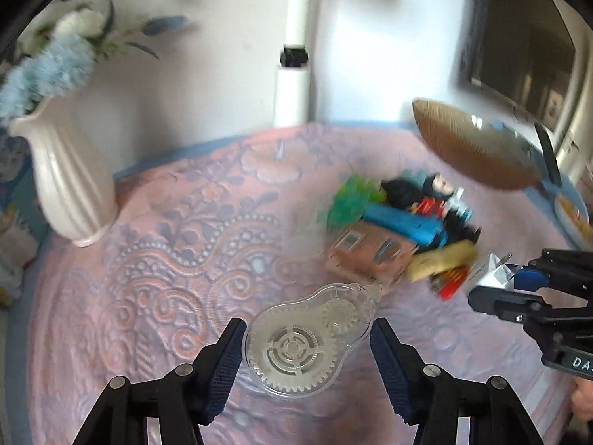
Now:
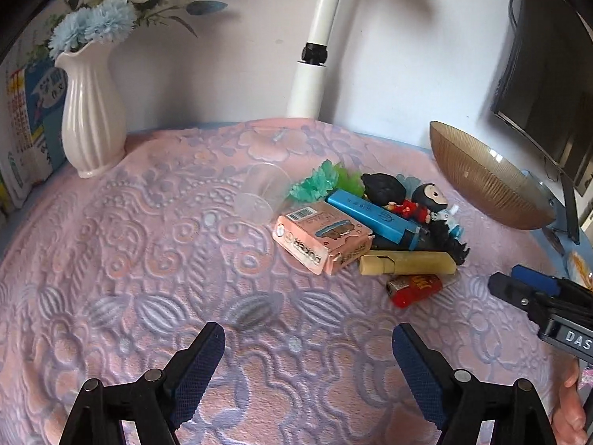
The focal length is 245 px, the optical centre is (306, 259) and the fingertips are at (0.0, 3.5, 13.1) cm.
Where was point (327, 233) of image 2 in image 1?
[383, 258]
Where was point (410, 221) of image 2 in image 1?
[434, 218]
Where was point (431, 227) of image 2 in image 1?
[448, 218]
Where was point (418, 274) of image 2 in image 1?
[451, 268]
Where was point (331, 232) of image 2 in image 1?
[386, 255]
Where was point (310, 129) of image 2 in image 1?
[305, 135]
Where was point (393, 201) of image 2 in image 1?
[415, 201]
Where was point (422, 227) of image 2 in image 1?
[442, 221]
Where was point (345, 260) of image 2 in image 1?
[401, 277]
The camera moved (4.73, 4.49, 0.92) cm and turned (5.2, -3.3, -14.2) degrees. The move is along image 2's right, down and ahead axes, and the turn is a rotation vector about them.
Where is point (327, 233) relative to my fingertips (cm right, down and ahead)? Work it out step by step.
Match in image 1: (383, 258)
Lens distortion: small
Without the rotation = (383, 258) rotated by (-5.2, 3.3, 14.2) degrees = (394, 302)
Parallax in y = 302 - 233 = 69 px
Pixels from centre = 302 - 259 = 43 px
Depth = (focal length * move down - pixels from centre * move ahead) / parallax = (245 * 4.49 - 43 * 0.92) / 69 = (1100.05 - 39.56) / 69 = 1060.49 / 69 = 15.4 cm
Right of the camera = (x - centre x) * depth / focal length = (327 - 306) * 15.4 / 245 = 1.3 cm
Down from the camera = (y - centre y) * depth / focal length = (233 - 259) * 15.4 / 245 = -1.6 cm
From the fingertips = (right, down, depth) - fingertips = (1.3, -1.6, 15.4) - (0.0, 3.5, 13.1) = (1.3, -5.1, 2.3) cm
Between the fingers? no
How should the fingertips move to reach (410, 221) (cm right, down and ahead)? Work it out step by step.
Match in image 1: (434, 218)
Lens distortion: large, but it mostly cancels out here
Without the rotation = (434, 218) rotated by (-5.2, 3.3, 14.2) degrees = (455, 275)
Parallax in y = 275 - 221 = 54 px
Pixels from centre = 275 - 259 = 16 px
Depth = (focal length * move down - pixels from centre * move ahead) / parallax = (245 * 4.49 - 16 * 0.92) / 54 = (1100.05 - 14.72) / 54 = 1085.33 / 54 = 20.1 cm
Right of the camera ~ 9.3 cm
Down from the camera ~ -3.4 cm
From the fingertips = (right, down, depth) - fingertips = (9.3, -3.4, 20.1) - (0.0, 3.5, 13.1) = (9.3, -6.9, 7.0) cm
Between the fingers? no
